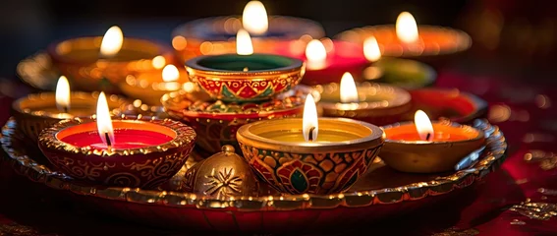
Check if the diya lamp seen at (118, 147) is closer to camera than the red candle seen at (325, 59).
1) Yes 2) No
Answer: 1
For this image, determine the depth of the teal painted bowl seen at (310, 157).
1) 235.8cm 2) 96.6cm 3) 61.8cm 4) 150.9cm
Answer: 3
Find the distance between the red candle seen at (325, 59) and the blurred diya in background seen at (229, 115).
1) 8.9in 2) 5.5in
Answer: 1
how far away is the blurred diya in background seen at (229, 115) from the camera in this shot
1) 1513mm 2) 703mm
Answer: 2
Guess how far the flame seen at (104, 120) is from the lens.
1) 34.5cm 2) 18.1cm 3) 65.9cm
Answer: 3
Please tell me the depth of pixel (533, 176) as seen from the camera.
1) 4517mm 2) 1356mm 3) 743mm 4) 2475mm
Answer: 3
